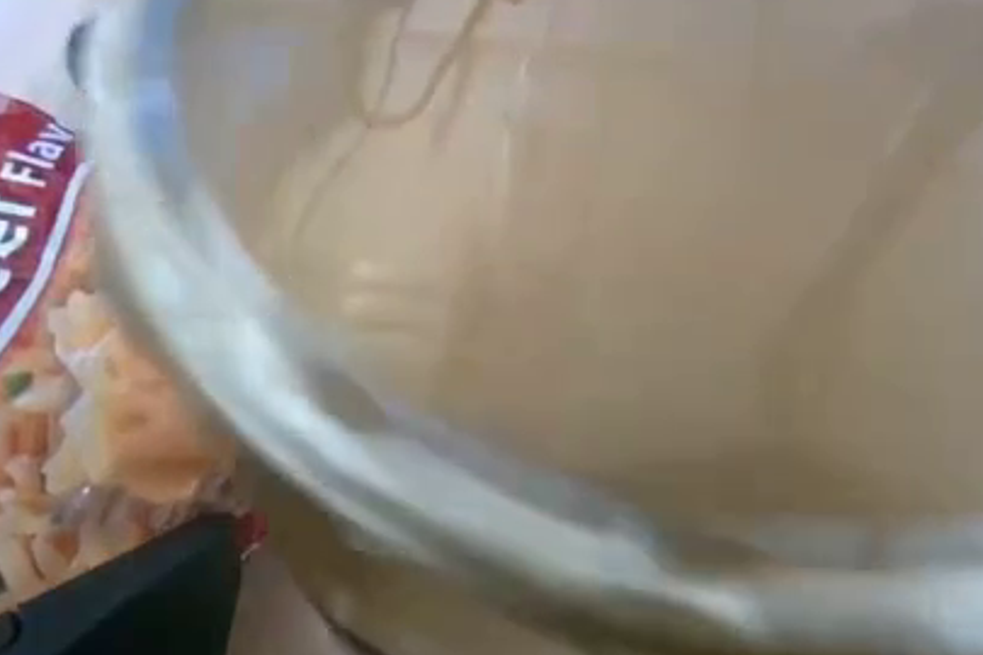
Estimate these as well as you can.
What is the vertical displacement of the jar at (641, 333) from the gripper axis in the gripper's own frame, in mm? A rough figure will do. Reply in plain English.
The up/down offset of the jar at (641, 333) from the tool axis, in the end effector's frame, is 14 millimeters up.
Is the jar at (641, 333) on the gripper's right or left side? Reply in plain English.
The jar at (641, 333) is positioned to the gripper's right.
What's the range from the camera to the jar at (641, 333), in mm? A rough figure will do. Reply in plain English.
From where the picture was taken, the jar at (641, 333) is about 166 millimeters away.
